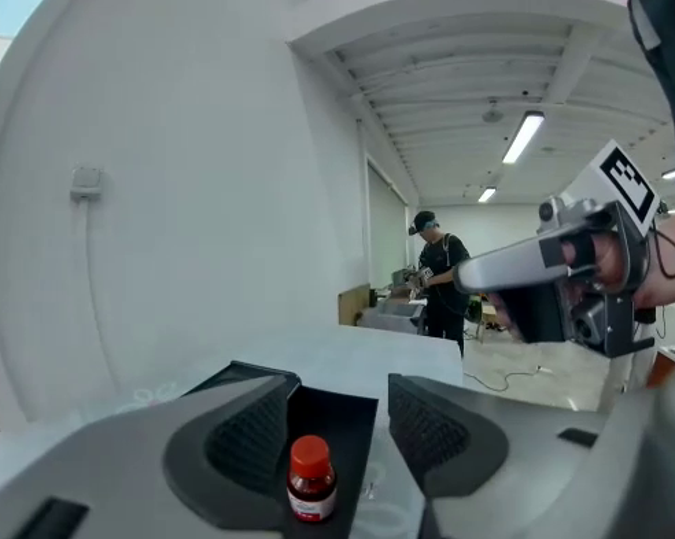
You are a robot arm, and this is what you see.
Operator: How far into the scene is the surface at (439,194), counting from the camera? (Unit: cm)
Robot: approximately 460.9cm
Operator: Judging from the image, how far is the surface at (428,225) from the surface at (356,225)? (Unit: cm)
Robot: approximately 62.7cm
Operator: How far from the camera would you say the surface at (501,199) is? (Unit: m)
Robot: approximately 4.107m
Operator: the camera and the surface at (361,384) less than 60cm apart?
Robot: yep
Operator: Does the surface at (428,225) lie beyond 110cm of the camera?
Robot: yep
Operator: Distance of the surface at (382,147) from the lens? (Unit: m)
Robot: approximately 2.535m
